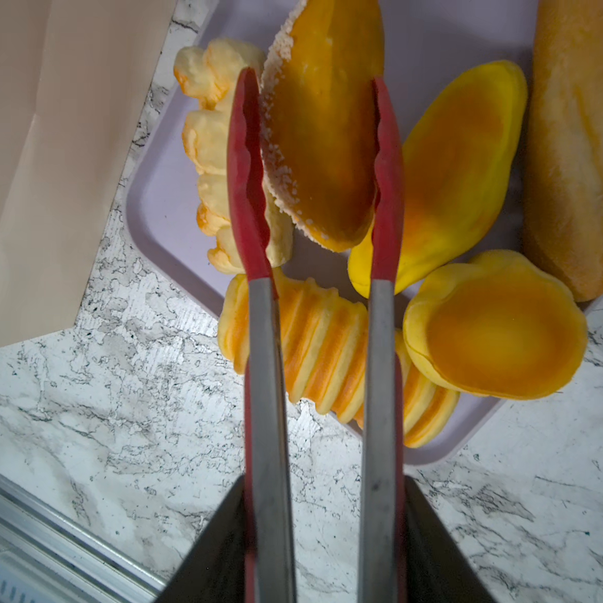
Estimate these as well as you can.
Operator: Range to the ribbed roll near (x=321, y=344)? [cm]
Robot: 18.7
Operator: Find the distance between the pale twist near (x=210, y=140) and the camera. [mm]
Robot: 168
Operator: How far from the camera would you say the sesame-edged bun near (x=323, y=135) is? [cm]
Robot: 11.7
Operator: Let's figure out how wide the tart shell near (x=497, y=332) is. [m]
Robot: 0.091
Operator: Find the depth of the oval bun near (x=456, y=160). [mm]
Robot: 163
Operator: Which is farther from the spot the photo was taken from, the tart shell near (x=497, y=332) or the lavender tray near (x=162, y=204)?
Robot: lavender tray
